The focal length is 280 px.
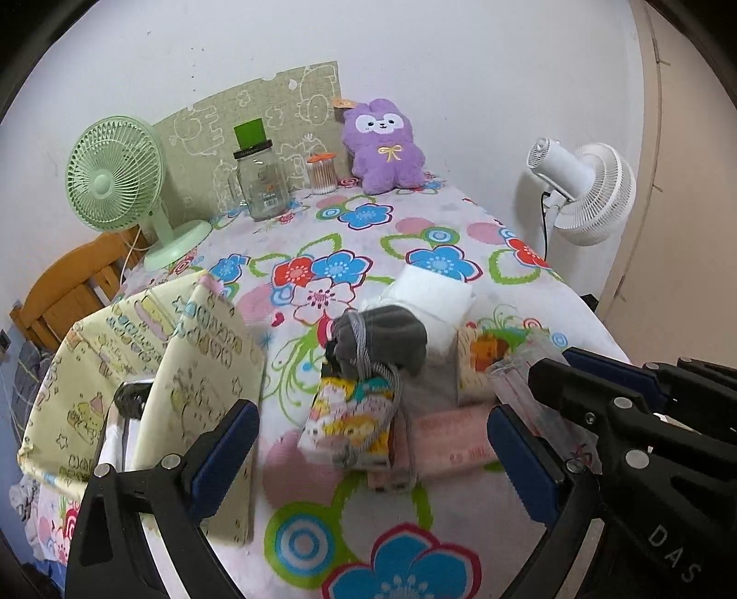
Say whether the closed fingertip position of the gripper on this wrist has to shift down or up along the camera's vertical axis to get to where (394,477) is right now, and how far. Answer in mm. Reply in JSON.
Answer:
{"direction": "down", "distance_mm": 53}

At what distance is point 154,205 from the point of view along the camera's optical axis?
0.394 meters

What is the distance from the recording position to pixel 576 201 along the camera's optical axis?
49.5 centimetres

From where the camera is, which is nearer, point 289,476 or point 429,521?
point 429,521

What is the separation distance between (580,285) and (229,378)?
4.385 ft

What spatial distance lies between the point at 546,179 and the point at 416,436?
25.21 inches

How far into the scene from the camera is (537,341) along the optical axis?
114 mm

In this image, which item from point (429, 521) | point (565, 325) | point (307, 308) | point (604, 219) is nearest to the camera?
point (429, 521)

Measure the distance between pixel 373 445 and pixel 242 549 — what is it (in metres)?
0.114

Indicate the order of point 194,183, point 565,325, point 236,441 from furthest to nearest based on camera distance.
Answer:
point 194,183
point 565,325
point 236,441

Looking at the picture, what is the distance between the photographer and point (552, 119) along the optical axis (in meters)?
0.513

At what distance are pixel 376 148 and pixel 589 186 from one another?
0.495 metres

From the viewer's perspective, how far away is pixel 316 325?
0.252 metres

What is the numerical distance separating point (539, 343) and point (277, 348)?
0.670ft

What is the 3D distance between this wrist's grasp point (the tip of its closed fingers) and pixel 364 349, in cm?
2.9

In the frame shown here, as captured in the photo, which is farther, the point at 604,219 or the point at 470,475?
the point at 604,219

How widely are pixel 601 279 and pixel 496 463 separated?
1368mm

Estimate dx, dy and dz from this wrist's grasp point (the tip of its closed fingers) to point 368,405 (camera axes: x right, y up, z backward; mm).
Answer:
(-2, -13, -26)

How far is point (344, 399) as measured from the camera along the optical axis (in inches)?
6.48

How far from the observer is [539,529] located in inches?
4.29

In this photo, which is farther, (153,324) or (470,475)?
(153,324)

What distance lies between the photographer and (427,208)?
1.320 ft

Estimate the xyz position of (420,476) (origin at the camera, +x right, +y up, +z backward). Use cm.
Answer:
(2.8, -8.7, -14.2)

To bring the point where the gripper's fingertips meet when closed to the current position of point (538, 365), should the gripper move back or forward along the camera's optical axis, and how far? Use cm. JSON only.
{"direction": "back", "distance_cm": 2.9}

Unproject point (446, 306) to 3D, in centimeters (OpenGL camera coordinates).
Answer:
(5.8, 1.3, -21.6)

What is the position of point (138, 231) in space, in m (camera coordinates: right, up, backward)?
(-0.579, 0.226, -0.501)

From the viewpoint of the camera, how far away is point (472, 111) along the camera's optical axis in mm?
503
